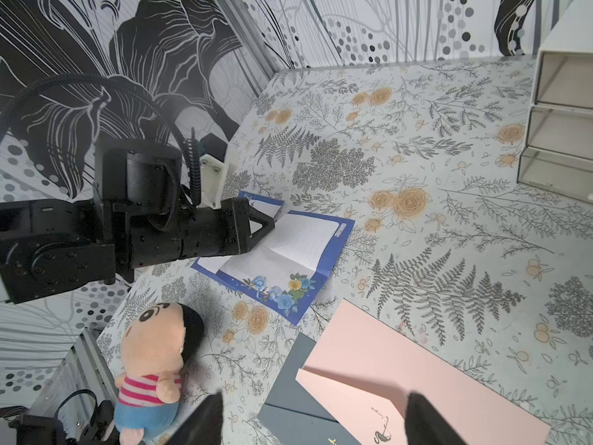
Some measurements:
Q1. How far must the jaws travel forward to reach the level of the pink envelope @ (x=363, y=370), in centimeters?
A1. 16.3 cm

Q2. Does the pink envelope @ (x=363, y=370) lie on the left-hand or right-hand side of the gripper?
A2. Right

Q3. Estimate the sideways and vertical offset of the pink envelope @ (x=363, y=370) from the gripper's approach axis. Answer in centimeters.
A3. 5.4 cm to the right; 16.6 cm down

